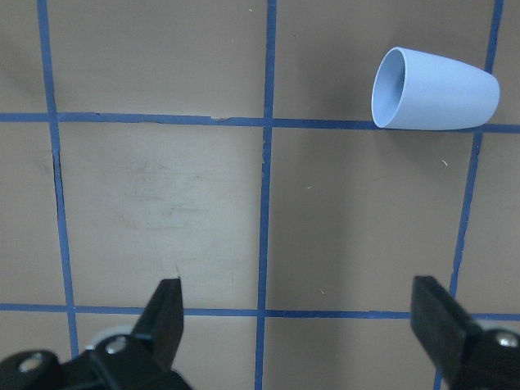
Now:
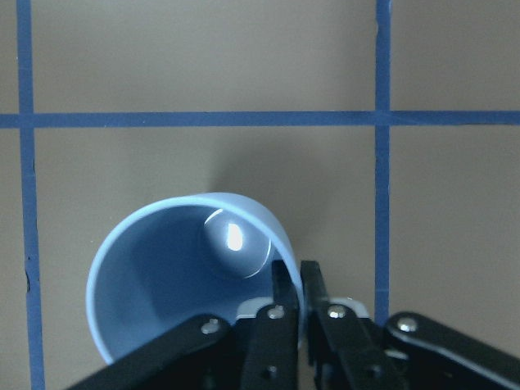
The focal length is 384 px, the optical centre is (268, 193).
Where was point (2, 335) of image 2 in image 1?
[22, 29]
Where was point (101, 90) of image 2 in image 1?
out of view
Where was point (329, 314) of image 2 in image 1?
on the gripper
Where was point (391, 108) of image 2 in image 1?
out of view
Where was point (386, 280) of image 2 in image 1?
out of view
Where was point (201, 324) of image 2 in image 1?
on the gripper
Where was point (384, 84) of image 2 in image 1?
out of view
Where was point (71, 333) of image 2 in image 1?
[67, 29]
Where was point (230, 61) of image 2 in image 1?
out of view
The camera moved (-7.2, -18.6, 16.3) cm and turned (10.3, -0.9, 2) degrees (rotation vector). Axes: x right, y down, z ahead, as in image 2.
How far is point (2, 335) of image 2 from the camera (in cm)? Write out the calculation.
In image 1: (22, 29)
Lens distortion: small
With the camera's turn undone = (22, 29) rotated by (-10.3, 0.9, -2) degrees = (40, 115)
Shift in y = 115 - 335 = -220 px
Pixels from centre = 115 - 193 = -78 px
Depth = (focal length * move down - pixels from centre * move ahead) / shift = (384 * (-18.6) - (-78) * 16.3) / (-220) = (-7142.4 - (-1271.4)) / (-220) = -5871 / (-220) = 26.7 cm
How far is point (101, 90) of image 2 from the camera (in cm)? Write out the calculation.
In image 1: out of view, so can't triangulate
Estimated depth ≈ 25.0 cm
